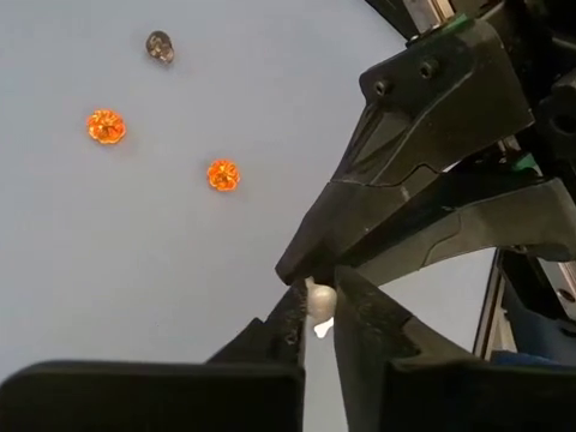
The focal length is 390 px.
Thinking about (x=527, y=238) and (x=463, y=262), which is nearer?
(x=527, y=238)

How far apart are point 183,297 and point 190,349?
3.3cm

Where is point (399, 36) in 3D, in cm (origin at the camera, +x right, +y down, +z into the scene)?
(13.0, -21.2, 46.6)

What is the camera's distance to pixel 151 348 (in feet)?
0.76

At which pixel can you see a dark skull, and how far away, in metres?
[160,47], 0.292 metres

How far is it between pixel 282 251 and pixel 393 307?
0.22 meters

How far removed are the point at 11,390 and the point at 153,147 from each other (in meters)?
0.26

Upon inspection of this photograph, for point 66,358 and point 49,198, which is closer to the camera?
point 66,358

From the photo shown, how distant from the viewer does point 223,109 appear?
314mm

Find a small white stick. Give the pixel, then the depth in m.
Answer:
[321, 299], 0.098 m

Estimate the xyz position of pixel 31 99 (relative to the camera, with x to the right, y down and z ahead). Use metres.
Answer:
(-0.167, -0.076, 0.243)

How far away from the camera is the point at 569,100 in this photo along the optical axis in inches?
3.95

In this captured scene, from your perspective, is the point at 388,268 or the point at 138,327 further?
the point at 138,327

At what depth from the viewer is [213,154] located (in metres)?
0.30

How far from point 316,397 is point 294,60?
11.54 inches

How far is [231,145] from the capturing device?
30.6cm

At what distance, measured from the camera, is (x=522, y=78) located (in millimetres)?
108

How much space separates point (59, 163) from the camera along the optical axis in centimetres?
23.9

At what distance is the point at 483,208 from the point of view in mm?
113
